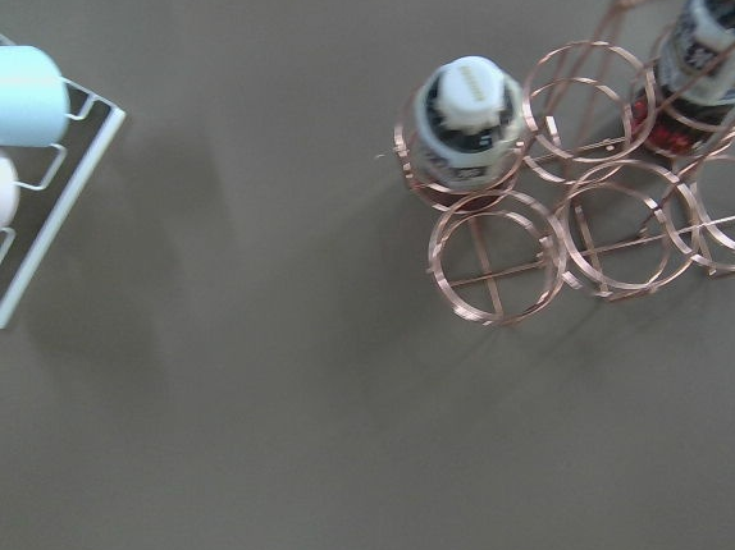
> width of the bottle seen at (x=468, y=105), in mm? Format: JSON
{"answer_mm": 68}
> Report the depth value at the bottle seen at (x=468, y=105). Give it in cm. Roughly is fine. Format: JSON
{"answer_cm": 36}
